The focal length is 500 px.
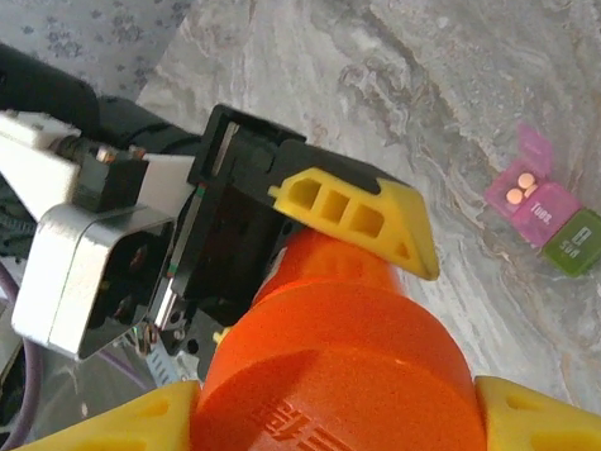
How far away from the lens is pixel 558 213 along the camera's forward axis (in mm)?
317

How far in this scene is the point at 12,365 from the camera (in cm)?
91.6

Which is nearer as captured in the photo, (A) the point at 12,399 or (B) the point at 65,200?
(B) the point at 65,200

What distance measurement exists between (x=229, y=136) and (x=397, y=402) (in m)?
0.138

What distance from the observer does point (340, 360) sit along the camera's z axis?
0.245 feet

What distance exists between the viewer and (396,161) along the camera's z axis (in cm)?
43.2

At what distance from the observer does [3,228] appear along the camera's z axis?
0.728 feet

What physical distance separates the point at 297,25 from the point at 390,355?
0.520m

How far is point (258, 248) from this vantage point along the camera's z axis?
0.218 meters

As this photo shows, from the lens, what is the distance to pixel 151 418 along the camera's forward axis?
0.080 m

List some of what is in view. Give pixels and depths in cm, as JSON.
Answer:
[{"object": "desk", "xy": [457, 44], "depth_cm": 40.7}]

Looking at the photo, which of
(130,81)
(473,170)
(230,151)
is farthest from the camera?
(130,81)

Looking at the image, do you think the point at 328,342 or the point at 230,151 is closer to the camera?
the point at 328,342

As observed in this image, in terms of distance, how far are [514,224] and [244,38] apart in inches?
15.84

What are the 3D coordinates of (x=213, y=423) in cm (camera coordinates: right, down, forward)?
(-1.4, 3.2, 8.1)

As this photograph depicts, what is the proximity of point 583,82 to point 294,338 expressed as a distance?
35.0 cm

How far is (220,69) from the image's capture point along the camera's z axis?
617 mm

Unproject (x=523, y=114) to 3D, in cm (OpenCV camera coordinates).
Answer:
(16.9, -8.4, 36.3)
